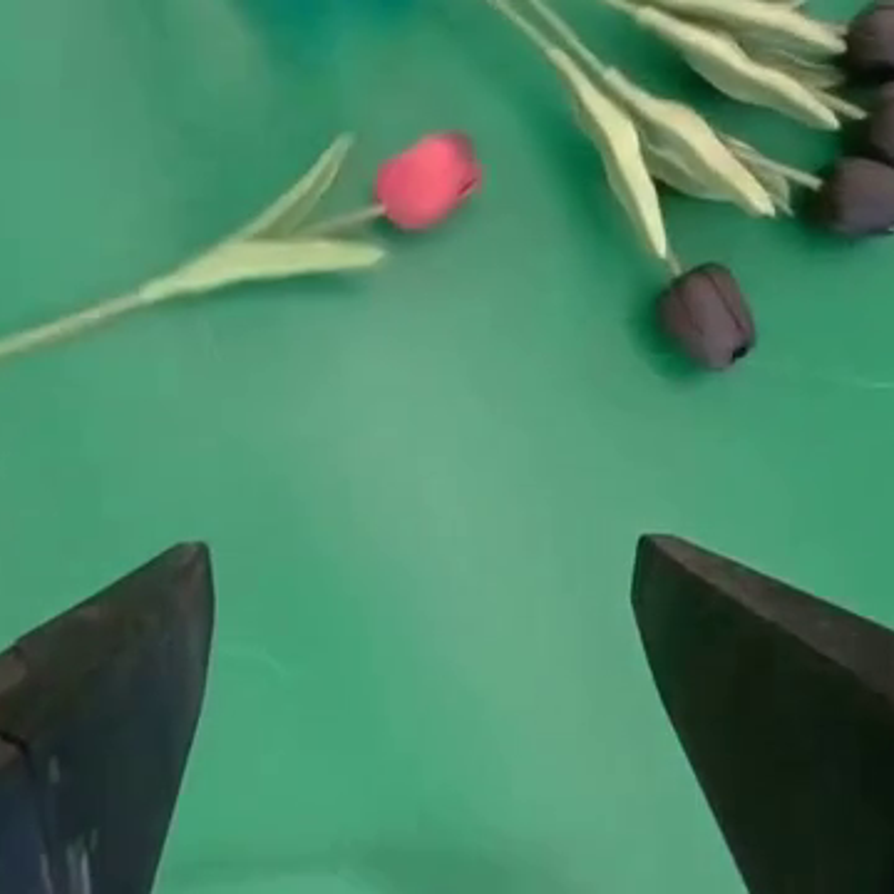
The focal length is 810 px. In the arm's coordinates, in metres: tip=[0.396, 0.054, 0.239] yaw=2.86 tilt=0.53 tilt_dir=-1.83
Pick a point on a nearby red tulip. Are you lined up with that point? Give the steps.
Nearby red tulip: at (428, 182)
Spot straight below the gripper: (366, 581)
Gap right in the picture ≈ 0.025 m
Gap up in the picture ≈ 0.166 m
Picture right, in the arm's axes = (cos(yaw), sin(yaw)) = (cos(2.86), sin(2.86)) = (-0.961, 0.278)
Picture up, in the arm's axes = (-sin(yaw), cos(yaw)) = (-0.278, -0.961)
Move = gap right * picture right + gap up * picture up = 0.025 * (-0.961, 0.278) + 0.166 * (-0.278, -0.961) = (-0.070, -0.153) m
Goal = tip + move = (0.396, 0.054) + (-0.070, -0.153) = (0.326, -0.099) m
Distance to move = sqrt((-0.070)^2 + (-0.153)^2) = 0.168 m
Lined up (within 0.02 m)? 0.168 >= 0.02, so no
